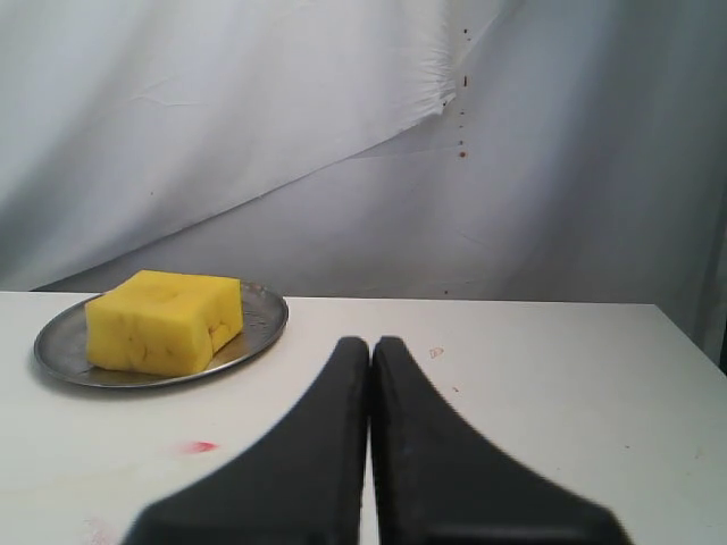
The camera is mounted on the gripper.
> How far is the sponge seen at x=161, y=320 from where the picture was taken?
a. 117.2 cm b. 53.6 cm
b
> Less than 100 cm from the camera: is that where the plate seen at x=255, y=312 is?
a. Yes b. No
a
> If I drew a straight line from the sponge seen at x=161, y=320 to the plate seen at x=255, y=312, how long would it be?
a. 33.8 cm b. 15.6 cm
b
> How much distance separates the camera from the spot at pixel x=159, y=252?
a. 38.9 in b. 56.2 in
a
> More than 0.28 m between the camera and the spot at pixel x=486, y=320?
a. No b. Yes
b
